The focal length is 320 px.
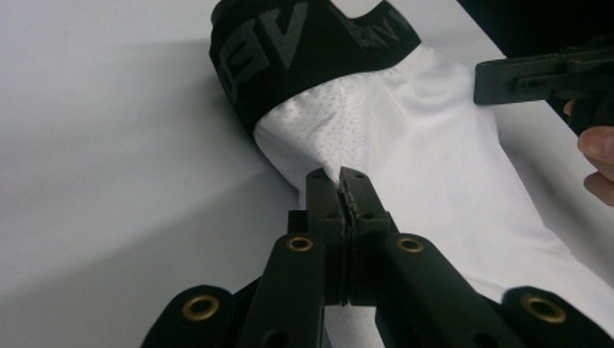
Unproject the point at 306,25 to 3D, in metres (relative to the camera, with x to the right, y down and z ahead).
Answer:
(0.000, -0.058, 0.121)

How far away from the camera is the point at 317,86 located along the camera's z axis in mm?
110

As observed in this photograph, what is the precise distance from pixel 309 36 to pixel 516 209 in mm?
176

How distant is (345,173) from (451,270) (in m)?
0.049

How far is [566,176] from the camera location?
0.269 meters

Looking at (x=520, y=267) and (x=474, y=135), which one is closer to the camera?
(x=520, y=267)

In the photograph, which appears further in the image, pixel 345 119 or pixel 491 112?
pixel 491 112

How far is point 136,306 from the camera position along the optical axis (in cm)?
8.9

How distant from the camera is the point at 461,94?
20.2 cm

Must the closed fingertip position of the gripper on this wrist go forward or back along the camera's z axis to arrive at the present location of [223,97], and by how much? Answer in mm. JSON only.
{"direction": "forward", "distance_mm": 26}

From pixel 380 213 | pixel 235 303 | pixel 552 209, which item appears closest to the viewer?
pixel 235 303

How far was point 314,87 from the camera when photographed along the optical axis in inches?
4.31

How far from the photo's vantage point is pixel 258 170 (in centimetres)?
12.2

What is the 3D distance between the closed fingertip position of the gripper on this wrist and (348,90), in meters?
0.042

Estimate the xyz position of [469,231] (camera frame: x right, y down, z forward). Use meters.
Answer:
(0.093, 0.033, 0.179)

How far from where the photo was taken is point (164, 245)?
0.325ft

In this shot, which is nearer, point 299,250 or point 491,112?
point 299,250

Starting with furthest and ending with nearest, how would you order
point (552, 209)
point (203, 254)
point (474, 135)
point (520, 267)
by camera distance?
point (552, 209), point (474, 135), point (520, 267), point (203, 254)

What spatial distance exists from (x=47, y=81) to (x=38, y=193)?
0.044 metres

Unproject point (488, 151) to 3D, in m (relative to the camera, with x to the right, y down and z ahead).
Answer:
(0.121, -0.015, 0.209)

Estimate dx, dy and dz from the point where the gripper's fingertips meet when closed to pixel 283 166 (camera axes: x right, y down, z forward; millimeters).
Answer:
(-19, -11, 4)

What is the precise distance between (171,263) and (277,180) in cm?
4.4

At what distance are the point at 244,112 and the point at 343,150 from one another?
0.040m

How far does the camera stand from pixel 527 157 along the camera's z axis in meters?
0.252

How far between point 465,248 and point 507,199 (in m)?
0.059

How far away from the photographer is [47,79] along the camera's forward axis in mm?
109

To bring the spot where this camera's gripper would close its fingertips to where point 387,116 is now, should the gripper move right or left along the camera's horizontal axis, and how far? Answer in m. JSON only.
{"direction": "right", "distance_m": 0.035}
